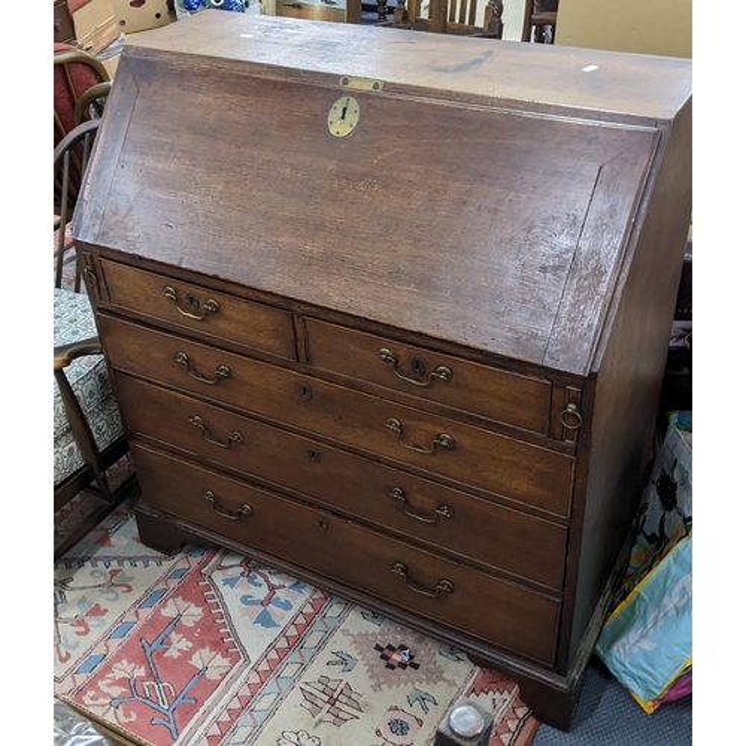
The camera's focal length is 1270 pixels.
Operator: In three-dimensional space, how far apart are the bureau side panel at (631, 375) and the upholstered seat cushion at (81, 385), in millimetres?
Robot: 1110 millimetres
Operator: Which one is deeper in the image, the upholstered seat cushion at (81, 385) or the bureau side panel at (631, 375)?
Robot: the upholstered seat cushion
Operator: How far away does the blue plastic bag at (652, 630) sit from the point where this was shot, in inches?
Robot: 89.2 inches
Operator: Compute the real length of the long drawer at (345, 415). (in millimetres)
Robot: 811 millimetres
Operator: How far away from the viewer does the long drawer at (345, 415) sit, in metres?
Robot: 2.114 metres
